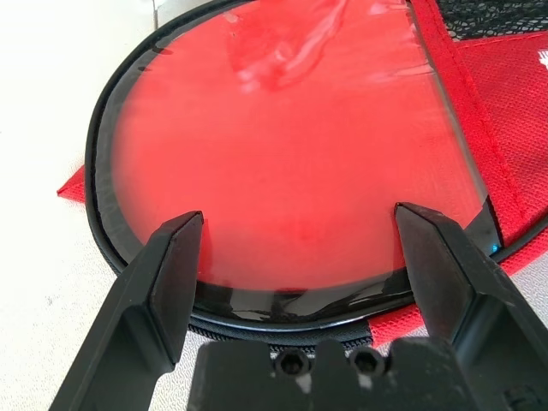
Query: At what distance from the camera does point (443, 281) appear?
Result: Around 3.4 in.
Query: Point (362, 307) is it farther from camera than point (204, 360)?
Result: Yep.
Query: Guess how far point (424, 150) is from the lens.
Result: Around 5.2 in.
